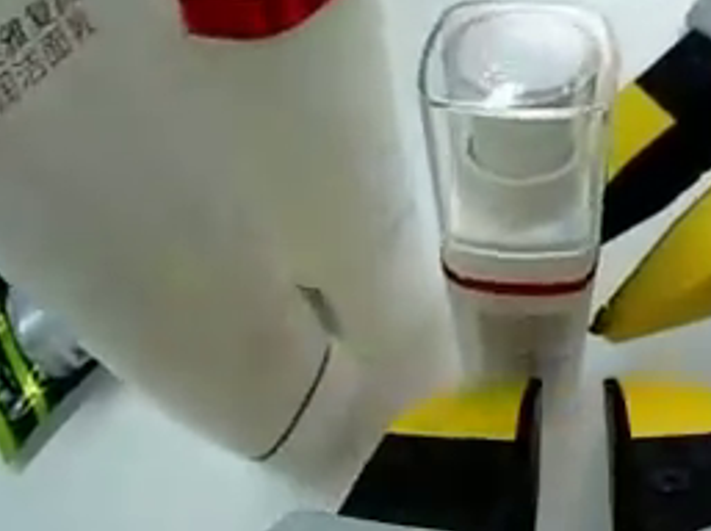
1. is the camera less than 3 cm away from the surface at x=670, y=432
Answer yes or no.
no
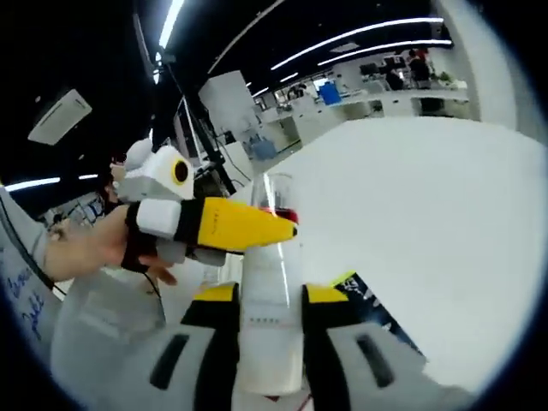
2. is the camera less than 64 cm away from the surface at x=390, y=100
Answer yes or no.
no
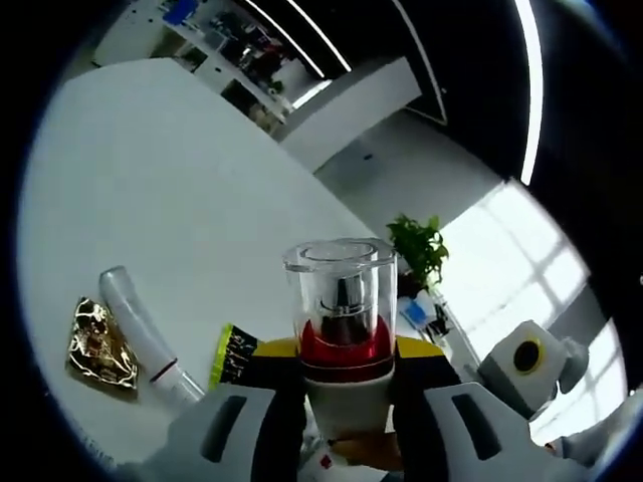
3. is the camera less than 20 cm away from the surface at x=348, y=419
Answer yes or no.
yes
